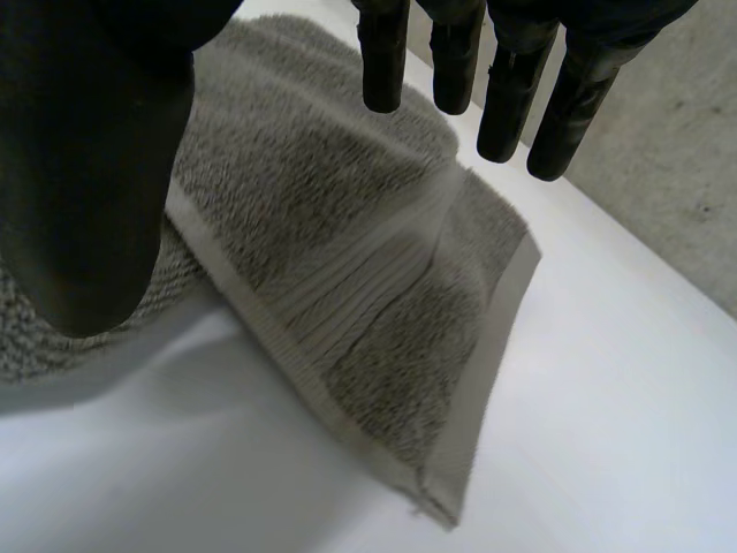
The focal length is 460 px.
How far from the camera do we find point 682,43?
1.810ft

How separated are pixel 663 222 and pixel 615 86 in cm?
19.3

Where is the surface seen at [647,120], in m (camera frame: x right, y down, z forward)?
(0.370, -0.199, 0.587)

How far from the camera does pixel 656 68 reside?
572 mm

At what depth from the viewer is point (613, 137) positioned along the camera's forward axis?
0.617m

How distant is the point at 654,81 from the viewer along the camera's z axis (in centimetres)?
57.6

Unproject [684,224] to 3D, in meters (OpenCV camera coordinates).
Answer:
(0.411, -0.062, 0.577)

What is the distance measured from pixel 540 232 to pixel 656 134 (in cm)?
23.8

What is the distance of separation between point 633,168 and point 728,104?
11.6cm

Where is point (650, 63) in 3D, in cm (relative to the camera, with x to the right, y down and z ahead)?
(36.6, -26.8, 57.6)

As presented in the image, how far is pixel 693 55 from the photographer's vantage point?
1.793ft

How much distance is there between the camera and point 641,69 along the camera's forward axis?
0.583 metres

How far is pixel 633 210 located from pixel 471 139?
24.2 cm

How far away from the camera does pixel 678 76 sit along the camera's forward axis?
1.834ft

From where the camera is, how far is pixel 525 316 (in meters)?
0.398

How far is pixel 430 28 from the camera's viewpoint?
767 millimetres

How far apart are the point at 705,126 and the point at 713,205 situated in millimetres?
97

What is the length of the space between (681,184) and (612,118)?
0.412 ft
